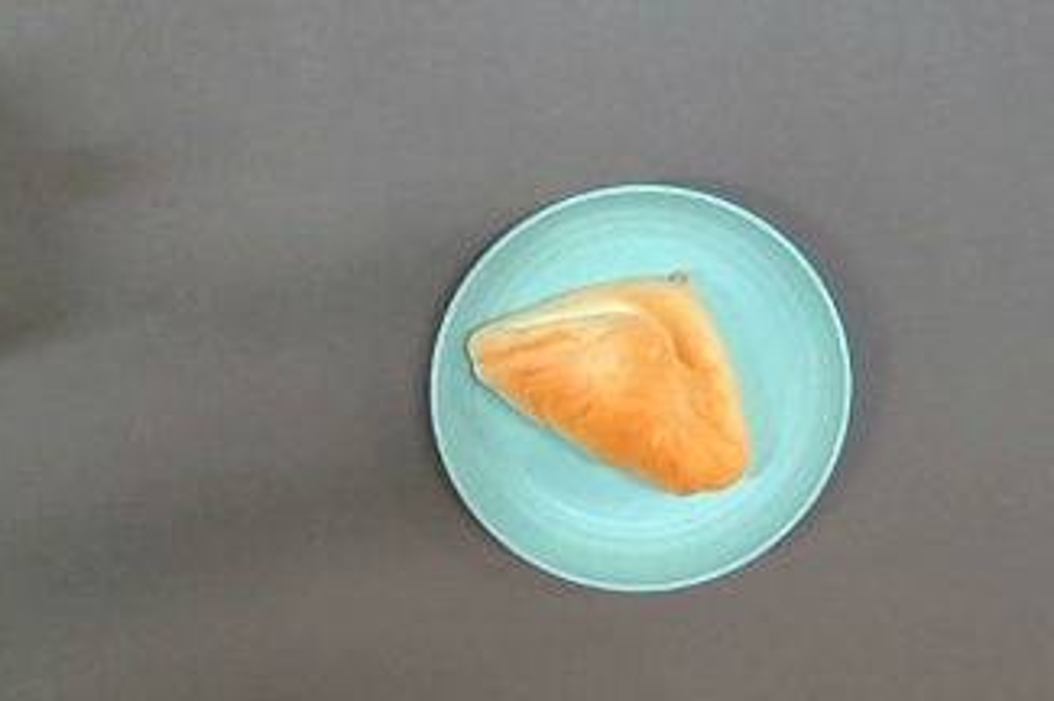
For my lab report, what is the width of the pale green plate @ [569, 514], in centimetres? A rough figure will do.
20 centimetres.
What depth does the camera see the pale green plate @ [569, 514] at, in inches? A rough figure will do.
24 inches.
